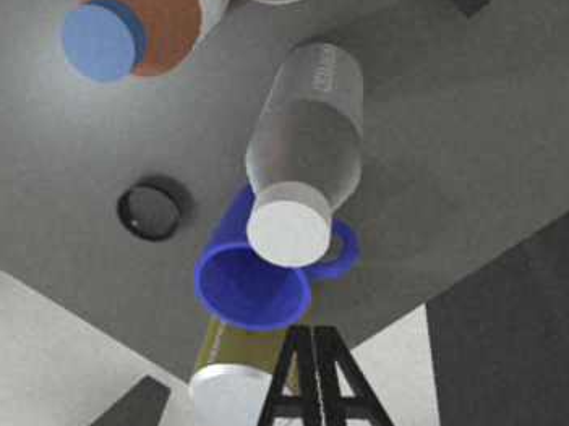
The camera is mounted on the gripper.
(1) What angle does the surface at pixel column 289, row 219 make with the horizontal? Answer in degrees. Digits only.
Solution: 0
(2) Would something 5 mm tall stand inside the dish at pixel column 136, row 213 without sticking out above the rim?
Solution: Yes
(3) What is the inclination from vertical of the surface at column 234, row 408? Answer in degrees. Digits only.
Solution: 90
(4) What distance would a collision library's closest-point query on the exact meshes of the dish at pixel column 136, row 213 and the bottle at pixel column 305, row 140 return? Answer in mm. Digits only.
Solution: 115
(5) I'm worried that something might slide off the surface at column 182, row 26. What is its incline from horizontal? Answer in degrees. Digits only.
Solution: 61
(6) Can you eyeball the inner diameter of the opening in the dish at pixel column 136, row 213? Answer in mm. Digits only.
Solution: 49
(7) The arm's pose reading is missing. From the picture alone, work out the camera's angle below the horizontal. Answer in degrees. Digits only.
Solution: 54
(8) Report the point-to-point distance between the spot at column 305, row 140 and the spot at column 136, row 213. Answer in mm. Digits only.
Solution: 231
